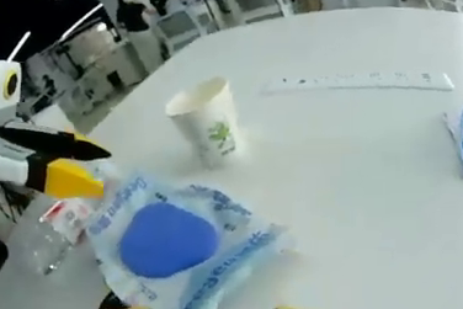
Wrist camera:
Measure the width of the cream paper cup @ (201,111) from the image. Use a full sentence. The estimated width of the cream paper cup @ (201,111) is 5.9 cm.
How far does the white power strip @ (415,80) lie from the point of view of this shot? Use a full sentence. The z-distance from the camera to the white power strip @ (415,80) is 24.9 cm.
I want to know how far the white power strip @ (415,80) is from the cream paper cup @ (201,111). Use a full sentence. The real-world distance between the white power strip @ (415,80) and the cream paper cup @ (201,111) is approximately 30.7 cm.
